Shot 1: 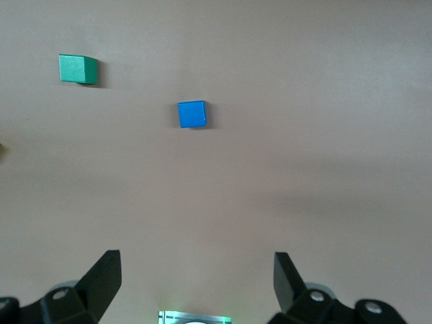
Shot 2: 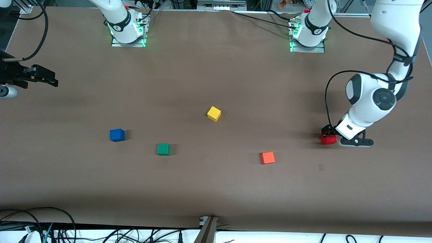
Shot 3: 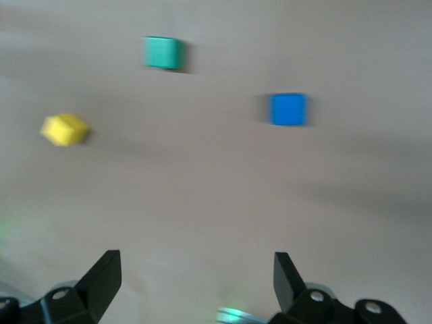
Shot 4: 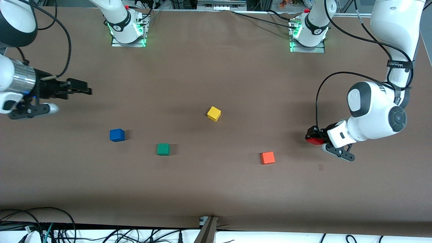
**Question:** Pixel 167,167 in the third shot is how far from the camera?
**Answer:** The camera is 57.4 cm from pixel 167,167 in the third shot.

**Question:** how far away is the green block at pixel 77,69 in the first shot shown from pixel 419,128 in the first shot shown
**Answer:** That's roughly 70.3 cm.

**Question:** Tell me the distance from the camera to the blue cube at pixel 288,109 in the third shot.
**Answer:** Roughly 42.1 cm.

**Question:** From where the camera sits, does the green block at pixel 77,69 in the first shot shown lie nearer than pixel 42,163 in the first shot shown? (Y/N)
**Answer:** Y

